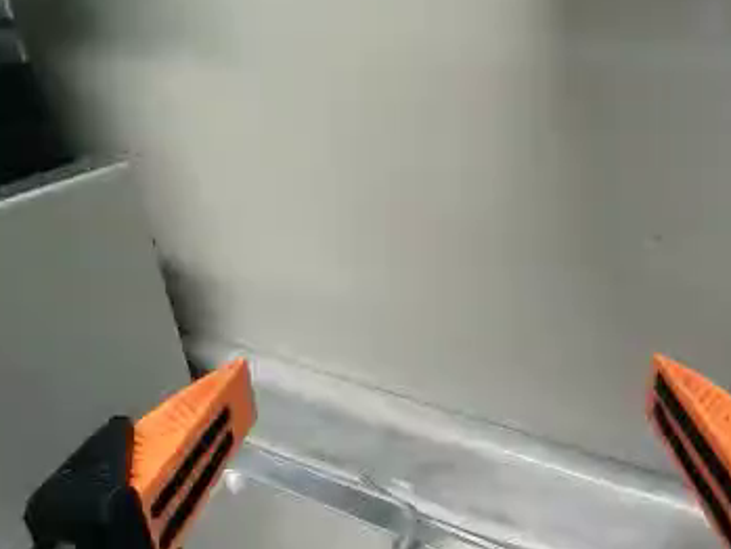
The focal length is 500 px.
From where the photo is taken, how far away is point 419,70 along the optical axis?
330 millimetres

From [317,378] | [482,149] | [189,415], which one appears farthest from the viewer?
[317,378]

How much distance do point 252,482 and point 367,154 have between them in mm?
355

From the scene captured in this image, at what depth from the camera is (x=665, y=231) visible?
29.6 centimetres

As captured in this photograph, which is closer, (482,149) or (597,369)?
(482,149)

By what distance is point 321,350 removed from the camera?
0.510 meters

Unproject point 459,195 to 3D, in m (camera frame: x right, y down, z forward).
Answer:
(0.069, -0.058, 0.357)

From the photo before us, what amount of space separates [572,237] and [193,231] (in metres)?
0.359

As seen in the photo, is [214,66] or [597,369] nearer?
[597,369]

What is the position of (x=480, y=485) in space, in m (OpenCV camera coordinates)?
(0.104, 0.188, 0.447)

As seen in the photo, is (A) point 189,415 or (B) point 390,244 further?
(B) point 390,244

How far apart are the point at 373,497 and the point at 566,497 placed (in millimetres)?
172

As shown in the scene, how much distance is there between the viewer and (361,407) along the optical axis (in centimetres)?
48.9

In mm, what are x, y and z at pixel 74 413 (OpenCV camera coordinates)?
(-212, 102, 415)

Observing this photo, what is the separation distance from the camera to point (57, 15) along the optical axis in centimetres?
47.1

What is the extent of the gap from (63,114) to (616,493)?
606 mm

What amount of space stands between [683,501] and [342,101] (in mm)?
401

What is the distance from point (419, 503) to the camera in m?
0.489

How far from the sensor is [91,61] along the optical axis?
477mm

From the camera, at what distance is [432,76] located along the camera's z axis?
0.328 metres

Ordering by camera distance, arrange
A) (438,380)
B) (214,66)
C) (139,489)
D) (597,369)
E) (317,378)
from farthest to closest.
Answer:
(317,378), (438,380), (214,66), (597,369), (139,489)

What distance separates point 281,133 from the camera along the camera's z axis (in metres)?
0.410

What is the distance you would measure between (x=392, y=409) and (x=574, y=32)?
0.351 metres
